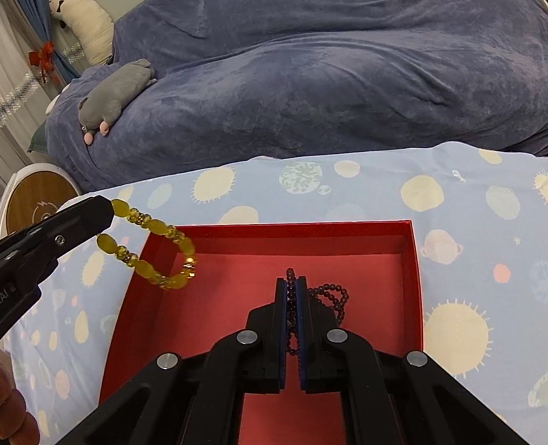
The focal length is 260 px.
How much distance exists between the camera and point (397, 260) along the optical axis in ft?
0.657

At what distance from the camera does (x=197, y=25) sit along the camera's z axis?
2.960 ft

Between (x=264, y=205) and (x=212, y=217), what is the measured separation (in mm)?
66

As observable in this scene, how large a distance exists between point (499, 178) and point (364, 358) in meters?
0.286

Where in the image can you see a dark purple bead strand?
(333,296)

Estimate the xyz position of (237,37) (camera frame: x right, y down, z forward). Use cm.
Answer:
(-16.7, -77.7, 86.7)

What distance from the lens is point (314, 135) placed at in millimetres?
700

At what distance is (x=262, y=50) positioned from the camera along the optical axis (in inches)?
30.19

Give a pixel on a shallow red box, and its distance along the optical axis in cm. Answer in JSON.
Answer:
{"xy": [412, 259], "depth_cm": 15.5}

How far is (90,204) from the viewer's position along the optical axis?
0.109 meters

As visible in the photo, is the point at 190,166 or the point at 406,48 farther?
the point at 190,166

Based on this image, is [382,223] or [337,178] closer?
[382,223]

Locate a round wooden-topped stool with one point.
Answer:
(34, 199)

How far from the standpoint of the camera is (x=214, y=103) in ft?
2.279

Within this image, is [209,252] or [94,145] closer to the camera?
[209,252]

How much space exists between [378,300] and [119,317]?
0.227m

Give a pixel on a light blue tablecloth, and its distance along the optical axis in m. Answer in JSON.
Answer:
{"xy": [496, 235], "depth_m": 0.176}

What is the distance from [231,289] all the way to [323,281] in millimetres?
85

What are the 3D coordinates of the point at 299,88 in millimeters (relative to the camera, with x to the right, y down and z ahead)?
(63, -361, 620)

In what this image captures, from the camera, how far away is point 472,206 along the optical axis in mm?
201

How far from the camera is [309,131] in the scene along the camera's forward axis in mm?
692
